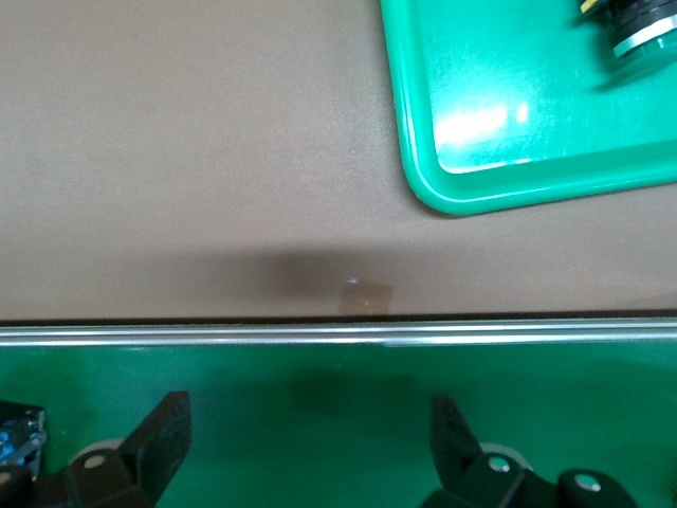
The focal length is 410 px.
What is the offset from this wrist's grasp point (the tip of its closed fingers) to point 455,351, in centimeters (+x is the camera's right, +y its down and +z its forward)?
(5.9, -1.9, 1.0)

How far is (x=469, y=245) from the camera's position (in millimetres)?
237

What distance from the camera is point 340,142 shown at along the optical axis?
234mm

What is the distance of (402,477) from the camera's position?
183 mm

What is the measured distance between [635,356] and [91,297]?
29.6 cm

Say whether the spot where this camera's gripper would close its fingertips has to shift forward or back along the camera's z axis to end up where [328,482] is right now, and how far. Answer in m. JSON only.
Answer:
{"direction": "forward", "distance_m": 0.022}

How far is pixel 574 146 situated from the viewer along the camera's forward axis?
0.224 meters

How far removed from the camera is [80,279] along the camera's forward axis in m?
0.258

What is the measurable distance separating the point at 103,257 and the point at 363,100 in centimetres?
18.6

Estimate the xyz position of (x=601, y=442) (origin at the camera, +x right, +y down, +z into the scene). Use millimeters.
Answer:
(112, 80, 174)

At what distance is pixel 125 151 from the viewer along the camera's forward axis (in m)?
0.245

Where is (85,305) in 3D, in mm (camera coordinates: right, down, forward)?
(-164, 32, 260)

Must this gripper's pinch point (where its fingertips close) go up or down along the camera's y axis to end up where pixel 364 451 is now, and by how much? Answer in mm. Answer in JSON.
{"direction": "down", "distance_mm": 28}

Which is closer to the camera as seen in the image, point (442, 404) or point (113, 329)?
point (442, 404)

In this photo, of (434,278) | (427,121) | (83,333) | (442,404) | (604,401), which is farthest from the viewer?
(434,278)

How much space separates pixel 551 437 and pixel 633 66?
18.3 centimetres

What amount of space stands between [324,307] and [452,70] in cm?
15.3

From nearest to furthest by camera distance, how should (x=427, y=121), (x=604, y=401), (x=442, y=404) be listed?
1. (x=442, y=404)
2. (x=604, y=401)
3. (x=427, y=121)

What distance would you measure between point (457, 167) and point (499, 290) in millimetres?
76

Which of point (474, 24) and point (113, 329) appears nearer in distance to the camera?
point (113, 329)

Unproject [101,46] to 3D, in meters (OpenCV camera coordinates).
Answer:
(-0.141, -0.123, 0.238)

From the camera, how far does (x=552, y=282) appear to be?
0.774ft

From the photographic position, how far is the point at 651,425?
17.2 centimetres

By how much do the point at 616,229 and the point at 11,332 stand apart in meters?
0.321

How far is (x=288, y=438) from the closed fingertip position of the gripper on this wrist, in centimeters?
3.4

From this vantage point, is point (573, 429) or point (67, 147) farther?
point (67, 147)

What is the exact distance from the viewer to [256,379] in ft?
0.598
